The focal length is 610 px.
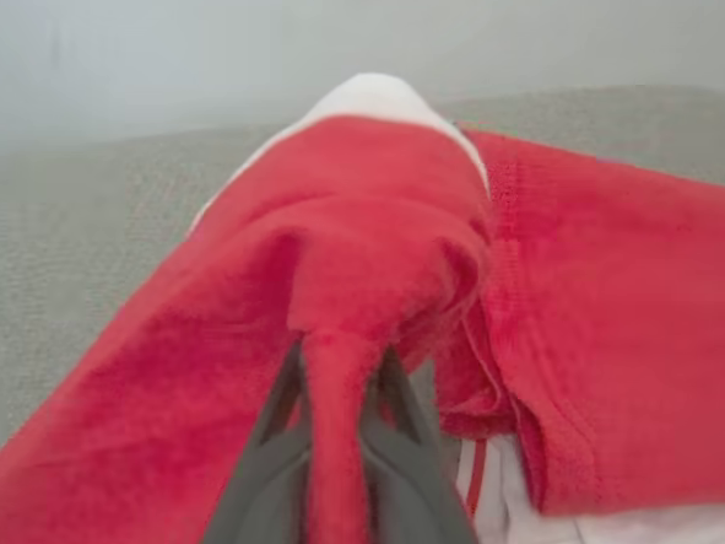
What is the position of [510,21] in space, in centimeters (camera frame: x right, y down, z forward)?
(10.5, -17.6, 44.3)

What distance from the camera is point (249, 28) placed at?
1.487ft

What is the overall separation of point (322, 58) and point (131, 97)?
15.6 centimetres

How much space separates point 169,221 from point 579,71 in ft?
1.061

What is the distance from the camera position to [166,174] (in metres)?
0.365

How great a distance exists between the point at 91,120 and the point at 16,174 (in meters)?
0.128

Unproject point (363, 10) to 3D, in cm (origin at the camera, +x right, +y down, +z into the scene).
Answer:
(0.1, -18.3, 44.3)

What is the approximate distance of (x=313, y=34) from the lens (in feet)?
1.494

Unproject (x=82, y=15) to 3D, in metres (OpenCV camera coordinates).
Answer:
(-0.202, -0.184, 0.451)

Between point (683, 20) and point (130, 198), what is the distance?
39.3 centimetres

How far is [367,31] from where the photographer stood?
0.451 m

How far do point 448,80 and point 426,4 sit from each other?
0.189ft

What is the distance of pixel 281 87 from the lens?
482 millimetres

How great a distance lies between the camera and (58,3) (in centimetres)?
44.6

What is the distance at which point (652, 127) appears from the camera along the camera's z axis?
35.9 centimetres

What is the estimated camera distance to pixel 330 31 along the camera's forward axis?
17.81 inches

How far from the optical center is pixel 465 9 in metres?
0.439
